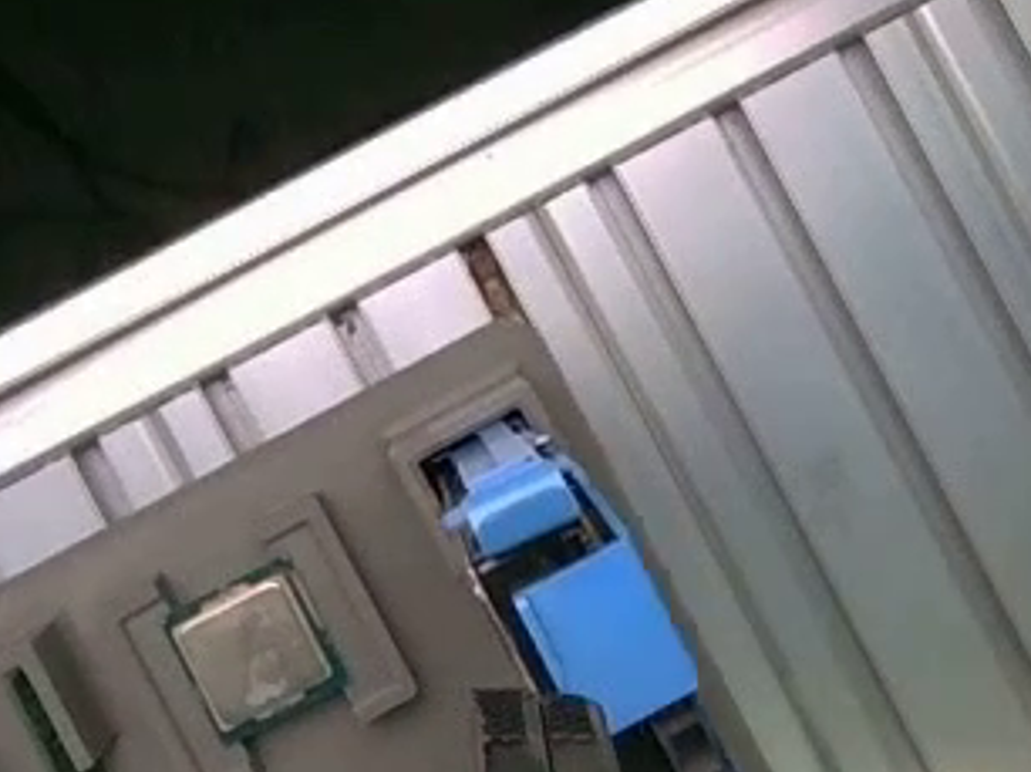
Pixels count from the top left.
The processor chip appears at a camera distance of 34.1 centimetres.
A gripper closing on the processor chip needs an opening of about 3.3 centimetres.
